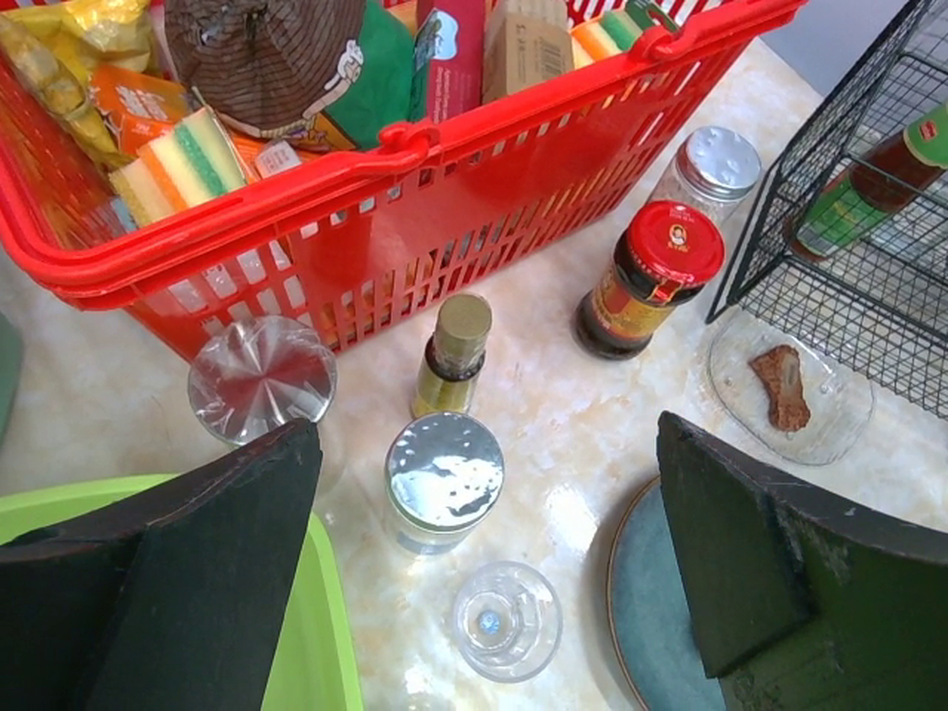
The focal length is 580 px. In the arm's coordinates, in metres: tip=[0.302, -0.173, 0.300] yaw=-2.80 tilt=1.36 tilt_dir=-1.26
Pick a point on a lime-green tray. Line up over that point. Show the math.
Lime-green tray: pixel (314, 674)
Going straight down, the gripper lands at: (442, 535)
Gap right in the picture ≈ -0.066 m
Gap up in the picture ≈ -0.061 m
Picture right, in the arm's axes = (cos(yaw), sin(yaw)) = (cos(-2.80), sin(-2.80)) = (-0.942, -0.335)
Picture up, in the arm's axes = (-sin(yaw), cos(yaw)) = (0.335, -0.942)
Move = gap right × picture right + gap up × picture up = -0.066 × (-0.942, -0.335) + (-0.061) × (0.335, -0.942) = (0.042, 0.080) m
New position = tip + move = (0.302, -0.173) + (0.042, 0.080) = (0.344, -0.093) m
Distance to move = √(0.042² + 0.080²) = 0.090 m
Lined up to begin with (within 0.02 m)? 0.090 ≥ 0.02, so no
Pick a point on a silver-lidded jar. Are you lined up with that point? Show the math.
Silver-lidded jar: pixel (446, 458)
Going straight down, the gripper lands at: (442, 535)
Gap right in the picture ≈ -0.001 m
Gap up in the picture ≈ 0.034 m
Picture right, in the arm's axes = (cos(yaw), sin(yaw)) = (cos(-2.80), sin(-2.80)) = (-0.942, -0.335)
Picture up, in the arm's axes = (-sin(yaw), cos(yaw)) = (0.335, -0.942)
Move = gap right × picture right + gap up × picture up = -0.001 × (-0.942, -0.335) + 0.034 × (0.335, -0.942) = (0.012, -0.032) m
New position = tip + move = (0.302, -0.173) + (0.012, -0.032) = (0.314, -0.205) m
Distance to move = √(0.012² + (-0.032)²) = 0.034 m
Lined up (within 0.02 m)? 0.034 ≥ 0.02, so no
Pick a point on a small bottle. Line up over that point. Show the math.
Small bottle: pixel (452, 362)
Going straight down, the gripper lands at: (442, 535)
Gap right in the picture ≈ 0.002 m
Gap up in the picture ≈ 0.099 m
Picture right, in the arm's axes = (cos(yaw), sin(yaw)) = (cos(-2.80), sin(-2.80)) = (-0.942, -0.335)
Picture up, in the arm's axes = (-sin(yaw), cos(yaw)) = (0.335, -0.942)
Move = gap right × picture right + gap up × picture up = 0.002 × (-0.942, -0.335) + 0.099 × (0.335, -0.942) = (0.031, -0.094) m
New position = tip + move = (0.302, -0.173) + (0.031, -0.094) = (0.333, -0.267) m
Distance to move = √(0.031² + (-0.094)²) = 0.099 m
Lined up to begin with (within 0.02 m)? 0.099 ≥ 0.02, so no
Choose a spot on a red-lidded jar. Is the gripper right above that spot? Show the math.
Red-lidded jar: pixel (670, 252)
Going straight down, the gripper lands at: (442, 535)
Gap right in the picture ≈ 0.140 m
Gap up in the picture ≈ 0.182 m
Picture right, in the arm's axes = (cos(yaw), sin(yaw)) = (cos(-2.80), sin(-2.80)) = (-0.942, -0.335)
Picture up, in the arm's axes = (-sin(yaw), cos(yaw)) = (0.335, -0.942)
Move = gap right × picture right + gap up × picture up = 0.140 × (-0.942, -0.335) + 0.182 × (0.335, -0.942) = (-0.071, -0.218) m
New position = tip + move = (0.302, -0.173) + (-0.071, -0.218) = (0.231, -0.391) m
Distance to move = √((-0.071)² + (-0.218)²) = 0.229 m
Lined up (within 0.02 m)? 0.229 ≥ 0.02, so no
